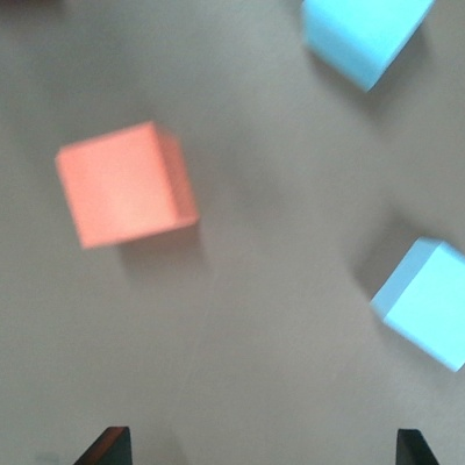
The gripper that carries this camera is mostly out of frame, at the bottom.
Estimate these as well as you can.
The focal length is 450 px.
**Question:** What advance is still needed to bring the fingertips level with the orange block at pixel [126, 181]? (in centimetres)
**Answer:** The remaining forward travel before the fingers are even with the orange block at pixel [126, 181] is 11.9 centimetres.

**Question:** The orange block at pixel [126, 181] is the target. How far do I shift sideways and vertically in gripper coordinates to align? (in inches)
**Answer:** In the gripper's own frame, pointing the fingers straight at the orange block at pixel [126, 181] calls for a shift of 3.6 inches left and 4.5 inches up.

